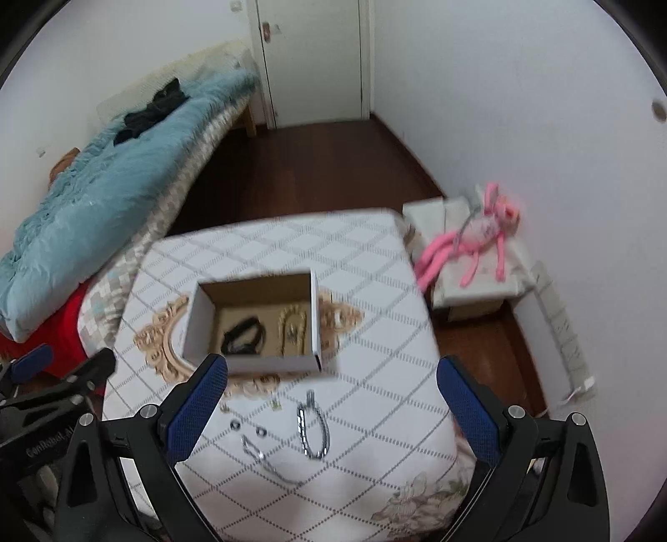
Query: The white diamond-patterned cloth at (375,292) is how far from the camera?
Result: 0.398 meters.
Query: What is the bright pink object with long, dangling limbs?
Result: A plush toy
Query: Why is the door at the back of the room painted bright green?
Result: The door is white, not green.
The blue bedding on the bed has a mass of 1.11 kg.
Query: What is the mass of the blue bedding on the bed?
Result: The blue bedding has a mass of 1.11 kg.
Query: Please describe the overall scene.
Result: A table with a patterned white covering stands in a small room, holding an open box and several pieces that resemble jewellery. A bed with blue bedding is on the left, a pink toy rests by the wall on the right, and a closed door is at the back. Black gripper parts with blue pads appear in the foreground.
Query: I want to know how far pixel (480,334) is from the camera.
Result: 0.774 meters.
